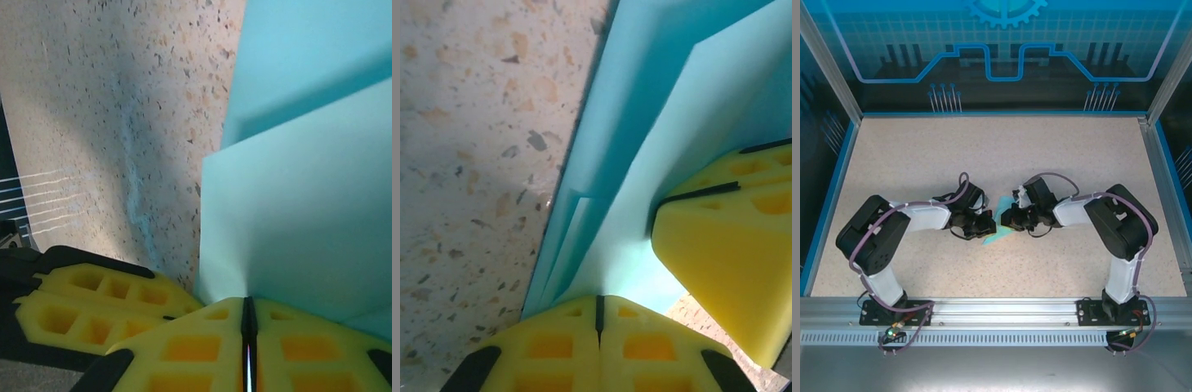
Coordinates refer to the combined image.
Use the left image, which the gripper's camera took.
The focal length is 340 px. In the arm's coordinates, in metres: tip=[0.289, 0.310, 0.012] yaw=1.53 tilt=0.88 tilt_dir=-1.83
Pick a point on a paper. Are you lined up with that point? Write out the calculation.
Paper: at (356, 202)
Where the gripper would land if lowered straight down: (261, 306)
Offset right in the image ≈ 0.029 m
Offset up in the image ≈ 0.039 m
Image right, in the arm's axes = (cos(yaw), sin(yaw)) = (cos(1.53), sin(1.53)) = (0.041, 0.999)
Image up, in the arm's axes = (-sin(yaw), cos(yaw)) = (-0.999, 0.041)
Move = offset right × image right + offset up × image up = 0.029 × (0.041, 0.999) + 0.039 × (-0.999, 0.041) = (-0.038, 0.031) m
Goal = tip + move = (0.289, 0.310) + (-0.038, 0.031) = (0.251, 0.341) m
Distance to move = √((-0.038)² + 0.031²) = 0.049 m
Lined up (within 0.02 m)? 0.049 ≥ 0.02, so no
